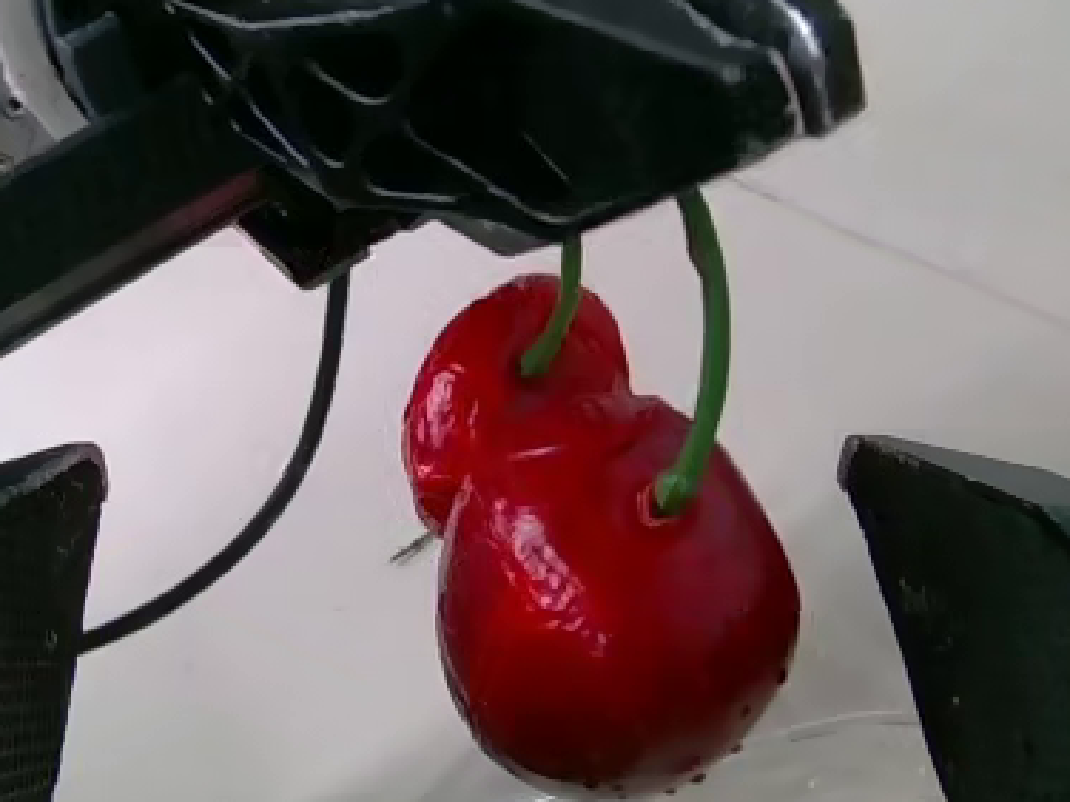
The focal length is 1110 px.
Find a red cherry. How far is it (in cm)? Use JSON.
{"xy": [616, 632], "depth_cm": 8.3}
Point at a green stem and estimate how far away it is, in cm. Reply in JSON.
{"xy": [678, 482], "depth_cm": 8.5}
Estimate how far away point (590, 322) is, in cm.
10.4
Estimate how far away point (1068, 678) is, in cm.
6.9
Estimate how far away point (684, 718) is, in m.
0.084
